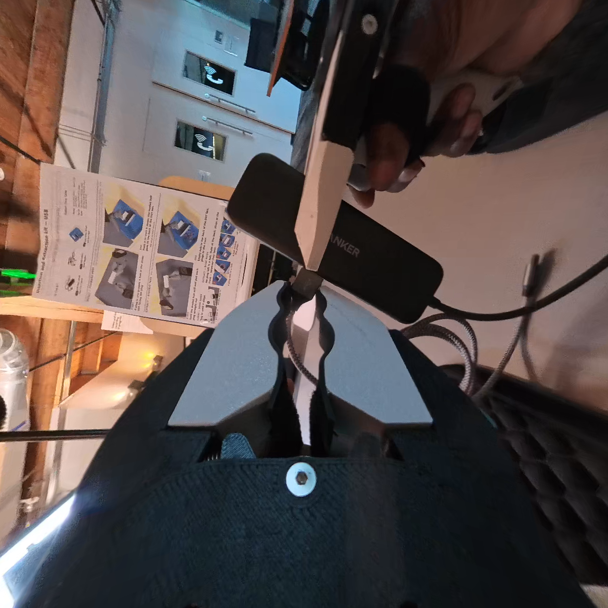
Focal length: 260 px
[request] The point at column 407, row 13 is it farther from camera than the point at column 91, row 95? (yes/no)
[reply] no
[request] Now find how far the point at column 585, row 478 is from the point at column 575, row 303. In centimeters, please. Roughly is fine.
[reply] ~10 centimeters
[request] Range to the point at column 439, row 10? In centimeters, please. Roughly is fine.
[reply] ~10 centimeters
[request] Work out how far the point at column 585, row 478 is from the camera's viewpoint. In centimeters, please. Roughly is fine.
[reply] ~13 centimeters
